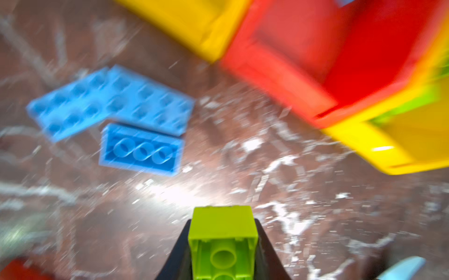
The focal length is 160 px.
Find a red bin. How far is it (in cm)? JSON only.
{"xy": [329, 57], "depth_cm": 17.5}
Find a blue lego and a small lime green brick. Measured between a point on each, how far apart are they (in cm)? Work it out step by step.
Blue lego: pixel (138, 150), depth ≈ 14.3 cm
Small lime green brick: pixel (223, 236), depth ≈ 6.5 cm
Offset across the image ≈ 8.3 cm
Depth offset = 14.3 - 6.5 = 7.8 cm
Distance = √(offset across the image² + depth offset²) = √(8.3² + 7.8²) = 11.4 cm
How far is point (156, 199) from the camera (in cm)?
17.7
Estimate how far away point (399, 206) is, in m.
0.25
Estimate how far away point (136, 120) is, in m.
0.12
